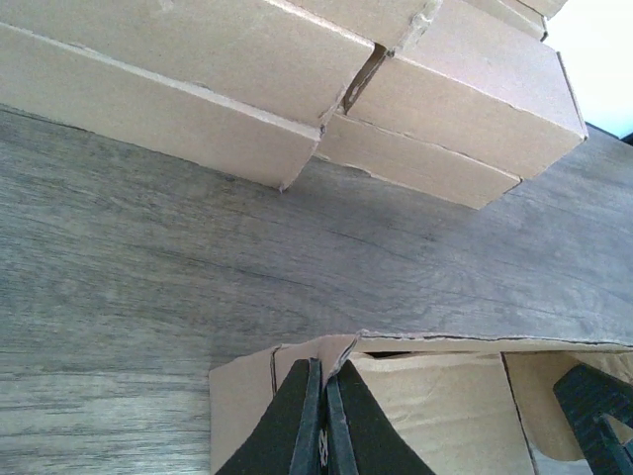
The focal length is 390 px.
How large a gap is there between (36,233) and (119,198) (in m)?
0.044

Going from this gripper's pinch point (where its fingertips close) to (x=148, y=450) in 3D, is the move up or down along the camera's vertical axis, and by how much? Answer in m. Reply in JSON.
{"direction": "down", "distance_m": 0.066}

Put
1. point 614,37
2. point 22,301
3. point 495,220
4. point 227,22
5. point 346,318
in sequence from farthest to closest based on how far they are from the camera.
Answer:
point 614,37 → point 495,220 → point 346,318 → point 22,301 → point 227,22

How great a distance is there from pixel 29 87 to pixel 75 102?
0.071 feet

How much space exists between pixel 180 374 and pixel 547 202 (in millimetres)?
408

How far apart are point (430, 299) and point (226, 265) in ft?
0.517

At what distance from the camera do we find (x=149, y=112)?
213mm

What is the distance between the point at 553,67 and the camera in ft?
1.004

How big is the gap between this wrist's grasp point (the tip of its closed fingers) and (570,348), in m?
0.109

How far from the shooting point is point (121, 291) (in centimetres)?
20.5

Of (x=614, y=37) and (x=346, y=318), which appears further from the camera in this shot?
(x=614, y=37)

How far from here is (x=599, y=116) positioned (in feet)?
1.944

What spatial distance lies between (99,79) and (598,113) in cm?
67.5

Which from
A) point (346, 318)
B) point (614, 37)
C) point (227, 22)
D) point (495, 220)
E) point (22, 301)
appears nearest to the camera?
point (227, 22)

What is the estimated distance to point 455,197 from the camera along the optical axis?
34.6cm

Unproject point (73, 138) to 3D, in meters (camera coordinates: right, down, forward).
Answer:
(-0.145, -0.060, 0.225)

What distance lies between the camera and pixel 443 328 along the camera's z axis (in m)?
0.292

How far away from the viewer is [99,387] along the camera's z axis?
0.185 m

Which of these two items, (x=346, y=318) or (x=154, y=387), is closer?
(x=154, y=387)

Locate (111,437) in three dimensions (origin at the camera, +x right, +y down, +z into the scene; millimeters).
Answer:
(-98, 92, 180)

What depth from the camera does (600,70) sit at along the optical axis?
517 millimetres

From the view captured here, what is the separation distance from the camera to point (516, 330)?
0.326 metres

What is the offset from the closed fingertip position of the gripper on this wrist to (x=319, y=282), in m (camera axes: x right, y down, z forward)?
(-0.001, -0.007, 0.166)

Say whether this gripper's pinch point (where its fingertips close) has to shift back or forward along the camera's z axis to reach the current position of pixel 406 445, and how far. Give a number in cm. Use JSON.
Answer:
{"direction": "back", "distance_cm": 3.9}

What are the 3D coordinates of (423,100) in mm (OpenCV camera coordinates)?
(66, -90, 247)

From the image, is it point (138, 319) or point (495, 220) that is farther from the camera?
point (495, 220)

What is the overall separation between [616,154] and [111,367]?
2.203 ft
